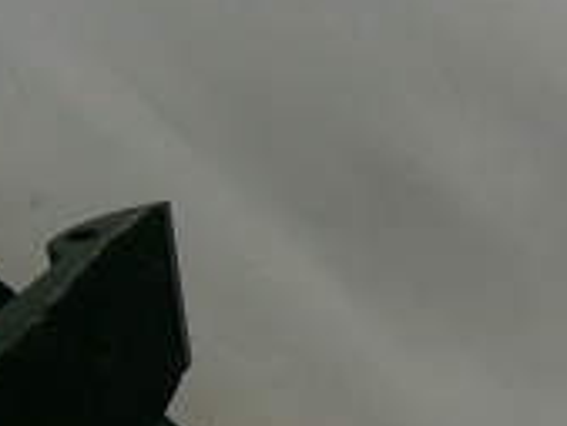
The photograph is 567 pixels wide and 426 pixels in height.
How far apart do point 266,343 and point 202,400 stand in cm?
1.9

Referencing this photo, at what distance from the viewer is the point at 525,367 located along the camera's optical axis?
134mm

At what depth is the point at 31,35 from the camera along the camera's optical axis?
13.9 cm

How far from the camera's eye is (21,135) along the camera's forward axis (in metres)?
0.14

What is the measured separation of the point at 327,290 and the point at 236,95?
0.04 metres

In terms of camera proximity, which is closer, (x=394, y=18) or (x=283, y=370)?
(x=394, y=18)

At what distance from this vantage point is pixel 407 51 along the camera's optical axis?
123mm

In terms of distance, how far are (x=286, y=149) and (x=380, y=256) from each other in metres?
0.03

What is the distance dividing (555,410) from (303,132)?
0.07 meters

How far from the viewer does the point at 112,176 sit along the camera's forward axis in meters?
0.14

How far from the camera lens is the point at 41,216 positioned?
15.0 cm

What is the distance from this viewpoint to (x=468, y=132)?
0.12m

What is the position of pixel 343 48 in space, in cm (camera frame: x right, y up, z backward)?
(1.1, 2.8, -12.6)

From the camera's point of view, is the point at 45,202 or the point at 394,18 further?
the point at 45,202

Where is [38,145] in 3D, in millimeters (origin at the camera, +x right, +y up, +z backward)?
(-43, 12, -145)

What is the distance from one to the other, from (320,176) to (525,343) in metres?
0.05

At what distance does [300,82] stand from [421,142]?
0.02 m

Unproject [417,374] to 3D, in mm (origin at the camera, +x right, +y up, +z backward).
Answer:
(26, -31, -140)

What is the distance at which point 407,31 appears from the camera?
0.402 feet

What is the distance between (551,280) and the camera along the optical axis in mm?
128
